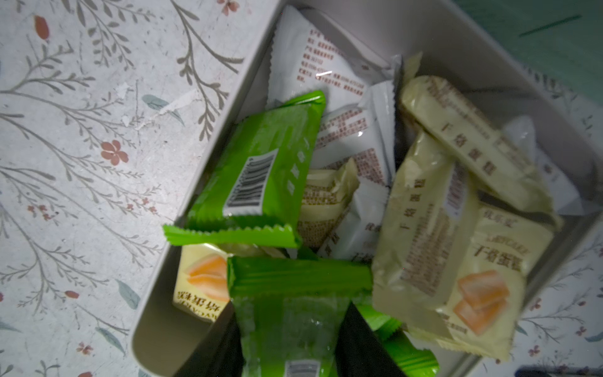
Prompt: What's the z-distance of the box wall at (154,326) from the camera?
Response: 0.102 m

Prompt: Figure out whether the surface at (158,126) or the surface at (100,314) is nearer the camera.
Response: the surface at (158,126)

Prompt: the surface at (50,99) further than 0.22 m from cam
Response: no

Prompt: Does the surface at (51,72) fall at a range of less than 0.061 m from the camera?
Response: no

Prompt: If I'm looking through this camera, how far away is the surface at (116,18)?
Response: 0.110 m

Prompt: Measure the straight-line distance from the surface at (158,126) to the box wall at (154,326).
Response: 0.100 m

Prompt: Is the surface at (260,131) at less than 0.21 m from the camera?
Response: yes

